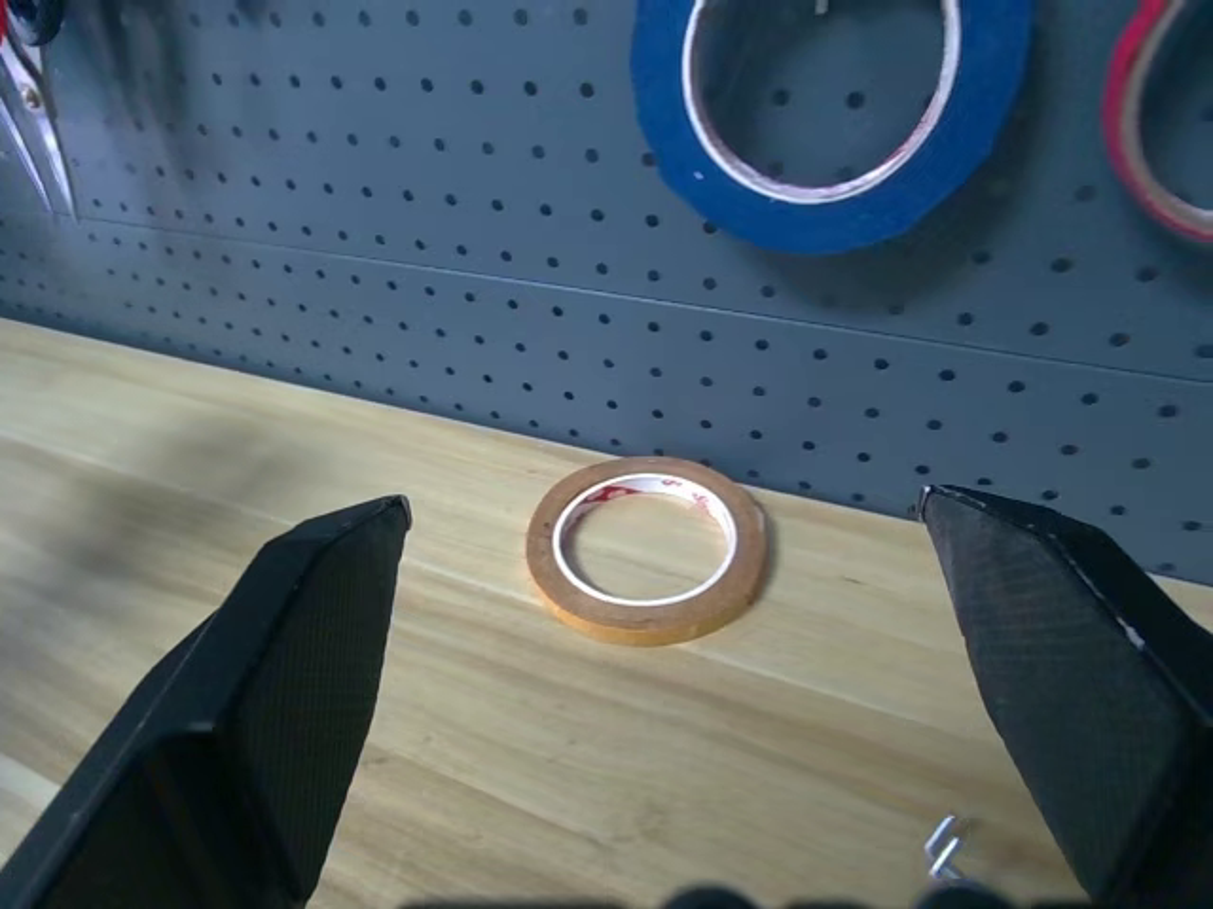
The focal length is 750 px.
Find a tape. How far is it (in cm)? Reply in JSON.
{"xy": [616, 620], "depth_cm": 29.8}
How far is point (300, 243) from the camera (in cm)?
42.2
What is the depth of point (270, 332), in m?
0.482
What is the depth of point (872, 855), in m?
0.228
